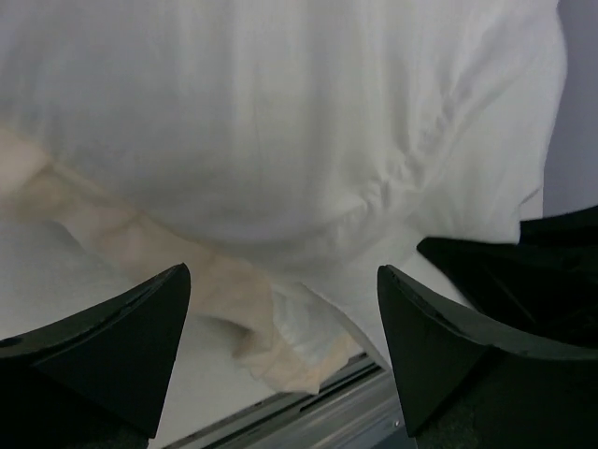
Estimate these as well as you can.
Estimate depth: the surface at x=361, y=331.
23cm

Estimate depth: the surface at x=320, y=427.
40cm

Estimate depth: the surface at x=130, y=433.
10cm

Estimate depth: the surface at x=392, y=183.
18cm

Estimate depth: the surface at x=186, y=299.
14cm

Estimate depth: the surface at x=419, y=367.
10cm

